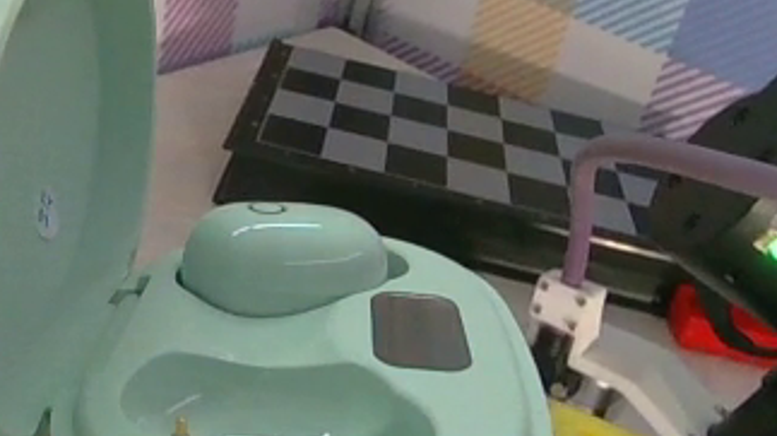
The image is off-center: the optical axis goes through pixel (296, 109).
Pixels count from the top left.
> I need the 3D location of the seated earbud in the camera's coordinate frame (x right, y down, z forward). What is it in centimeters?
(-0.2, 1.4, 8.9)
